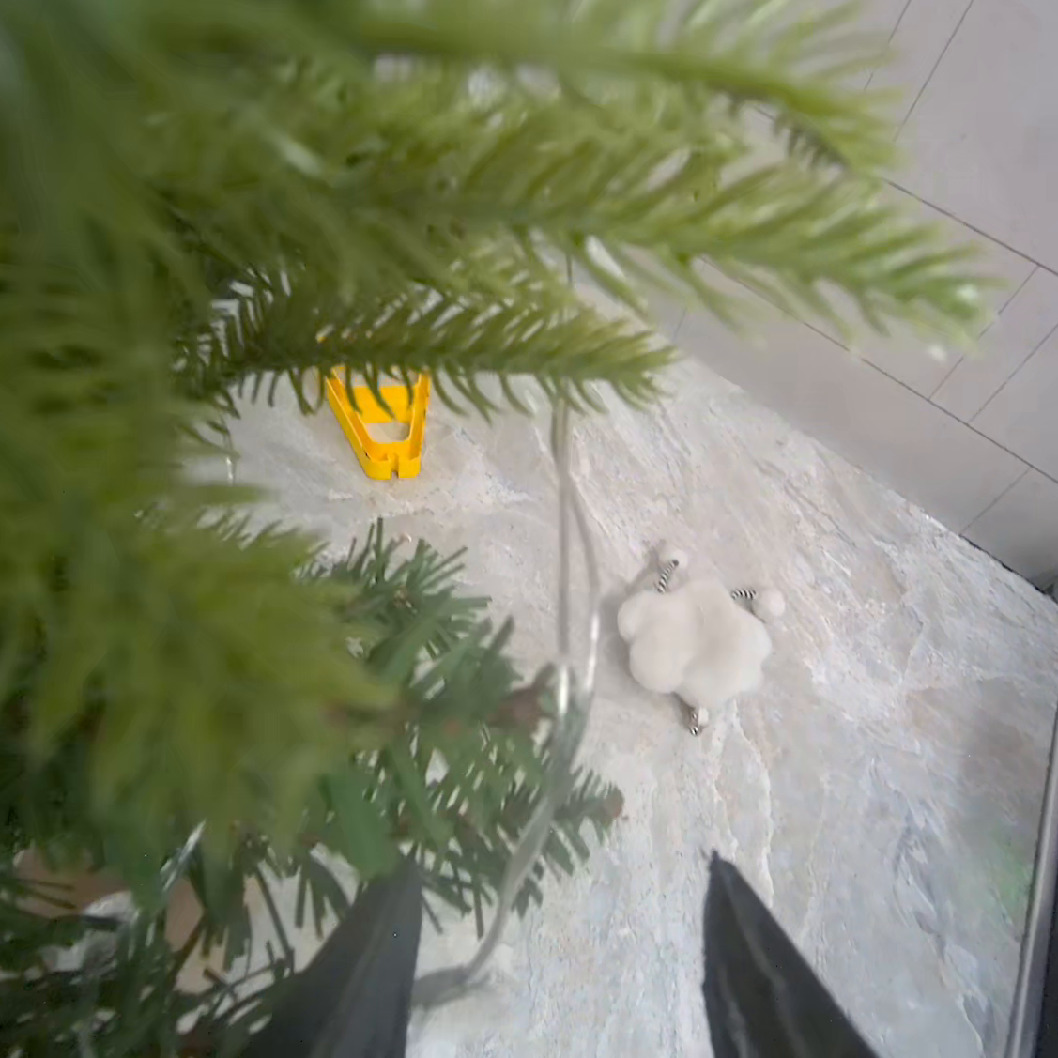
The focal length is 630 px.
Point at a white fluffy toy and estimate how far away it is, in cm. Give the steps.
Position in the image: (697, 637)
Edge pixels: (647, 588), (760, 684)
Span in the image = sqrt((760 - 647)^2 + (684 - 588)^2) = 148 px
Physical span: about 8.4 cm
Depth = focal length * physical span / span in the image = 630 * 8.4 / 148 = 35.8 cm
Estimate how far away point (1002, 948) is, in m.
0.336
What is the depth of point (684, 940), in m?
0.299
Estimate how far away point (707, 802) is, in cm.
34.2
